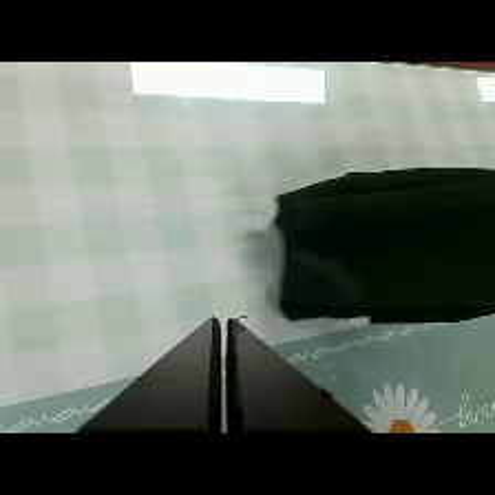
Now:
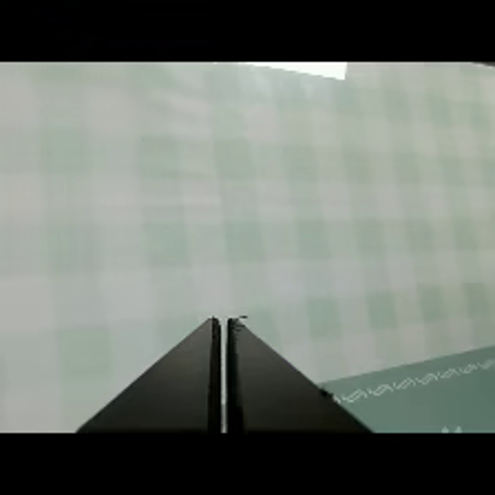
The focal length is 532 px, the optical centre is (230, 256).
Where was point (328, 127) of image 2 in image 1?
[248, 127]
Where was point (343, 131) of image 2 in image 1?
[264, 130]
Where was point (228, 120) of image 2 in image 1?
[153, 129]
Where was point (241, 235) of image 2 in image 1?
[173, 225]
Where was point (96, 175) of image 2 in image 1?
[35, 184]
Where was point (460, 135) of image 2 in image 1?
[380, 124]
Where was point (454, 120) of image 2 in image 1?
[372, 112]
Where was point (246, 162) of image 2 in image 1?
[172, 163]
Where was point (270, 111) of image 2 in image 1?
[192, 118]
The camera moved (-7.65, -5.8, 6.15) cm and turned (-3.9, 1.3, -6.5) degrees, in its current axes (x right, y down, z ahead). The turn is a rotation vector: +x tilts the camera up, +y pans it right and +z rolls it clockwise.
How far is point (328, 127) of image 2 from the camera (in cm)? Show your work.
In image 1: (248, 127)
Lens distortion: small
With the camera's turn undone = (248, 127) rotated by (3.9, -1.3, 6.5) degrees = (253, 90)
Disparity in x = 253 - 328 = -75 px
Pixels from centre = 253 - 230 = 23 px
Depth = (focal length * move right - pixels from centre * move ahead) / disparity = (532 * (-7.65) - 23 * 6.15) / (-75) = (-4069.8 - 141.45) / (-75) = -4211.25 / (-75) = 56.1 cm
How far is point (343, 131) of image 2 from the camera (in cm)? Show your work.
In image 1: (264, 130)
Lens distortion: small
With the camera's turn undone = (264, 130) rotated by (3.9, -1.3, 6.5) degrees = (269, 95)
Disparity in x = 269 - 343 = -74 px
Pixels from centre = 269 - 230 = 39 px
Depth = (focal length * move right - pixels from centre * move ahead) / disparity = (532 * (-7.65) - 39 * 6.15) / (-74) = (-4069.8 - 239.85) / (-74) = -4309.65 / (-74) = 58.2 cm
